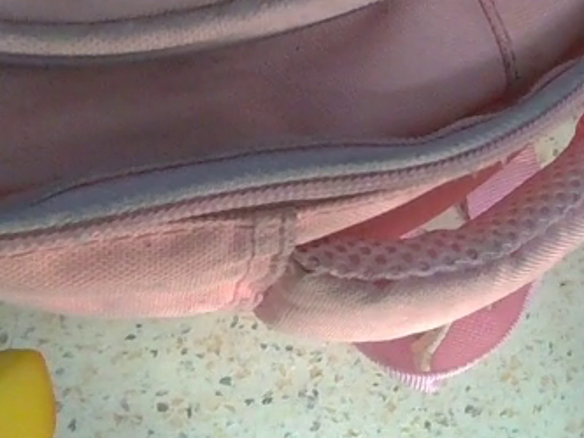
### If you covered the right half of this photo with your hand, would most of the bag seen at (156, 14) still be visible?
yes

### Starting from the centre of the picture, which direction leads away from the bag seen at (156, 14), left or right?
right

